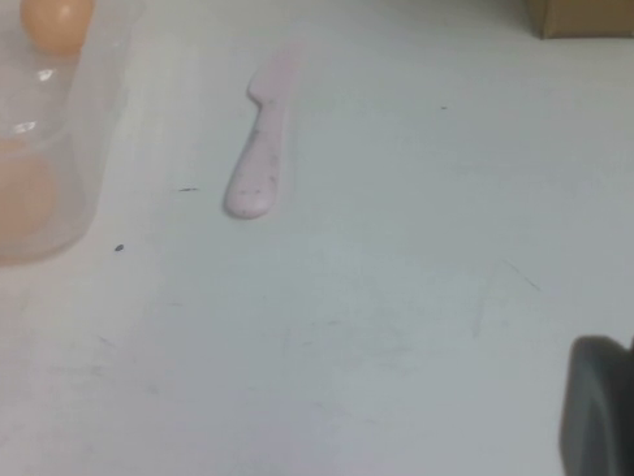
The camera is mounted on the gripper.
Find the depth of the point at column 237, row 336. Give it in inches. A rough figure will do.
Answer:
12
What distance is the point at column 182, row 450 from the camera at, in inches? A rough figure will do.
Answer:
10
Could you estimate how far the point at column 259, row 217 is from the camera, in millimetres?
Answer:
344
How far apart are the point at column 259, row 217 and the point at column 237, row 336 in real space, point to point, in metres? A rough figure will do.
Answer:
0.07
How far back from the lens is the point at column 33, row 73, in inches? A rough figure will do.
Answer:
17
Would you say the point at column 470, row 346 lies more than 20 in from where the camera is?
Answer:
No
